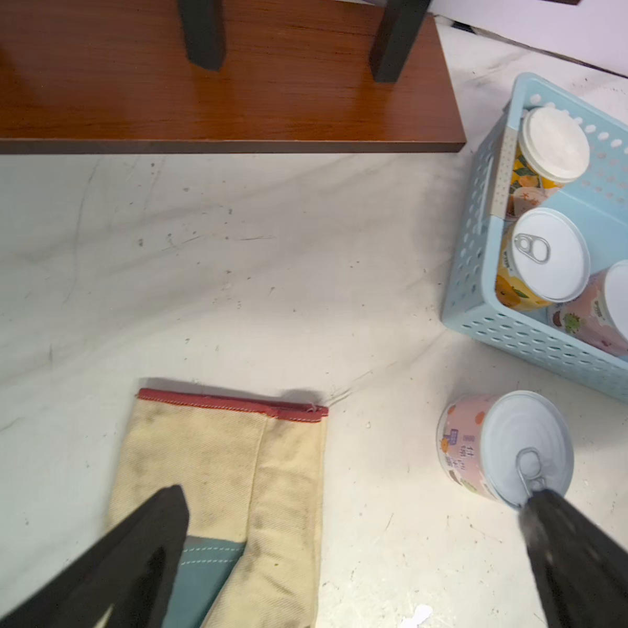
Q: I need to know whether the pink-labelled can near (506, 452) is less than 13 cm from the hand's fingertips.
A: Nope
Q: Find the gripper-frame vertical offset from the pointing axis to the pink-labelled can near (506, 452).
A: Down: 10.0 cm
